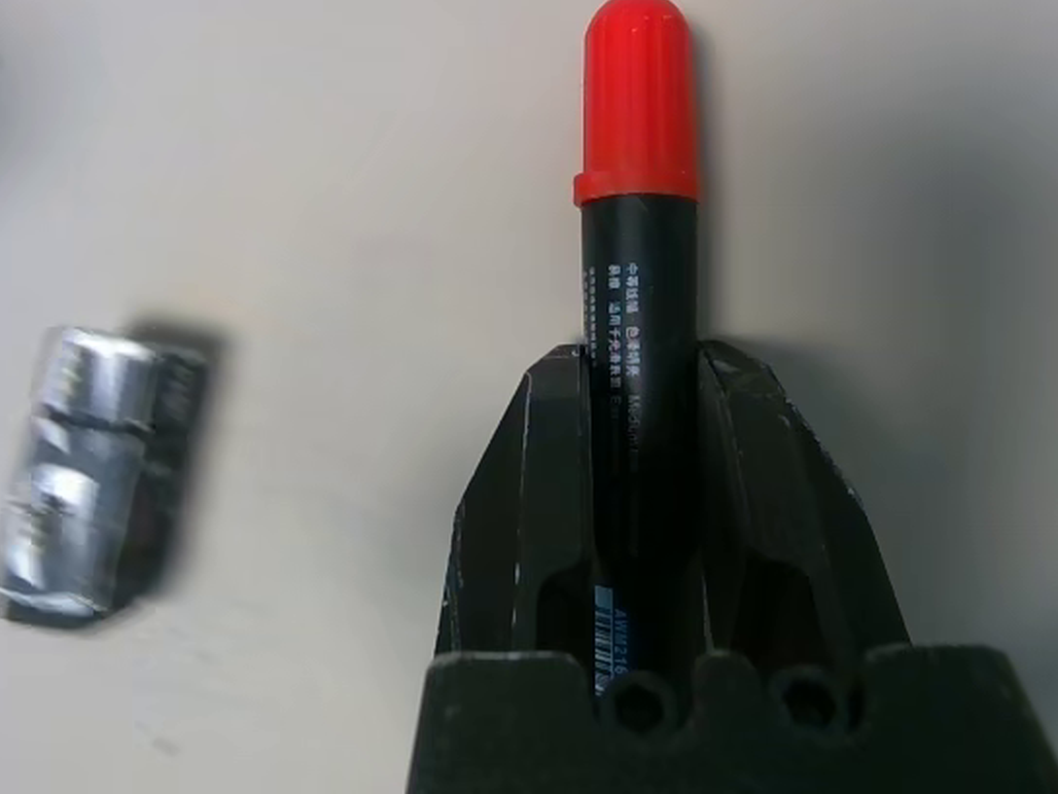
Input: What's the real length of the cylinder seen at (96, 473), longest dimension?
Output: 4.3 cm
